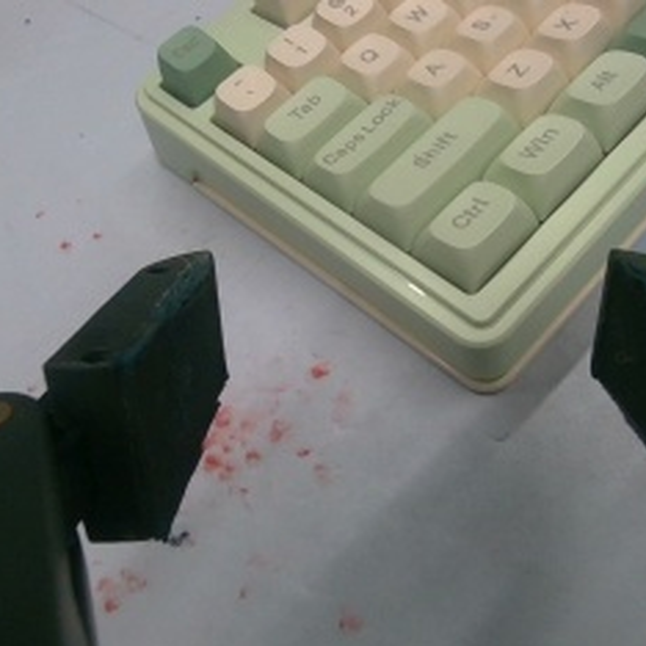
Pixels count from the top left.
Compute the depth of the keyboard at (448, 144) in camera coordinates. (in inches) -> 5.4 in
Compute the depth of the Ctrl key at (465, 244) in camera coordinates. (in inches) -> 4.8 in
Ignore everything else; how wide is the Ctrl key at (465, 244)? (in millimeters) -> 22 mm
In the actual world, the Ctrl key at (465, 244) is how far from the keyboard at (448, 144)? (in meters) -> 0.029 m
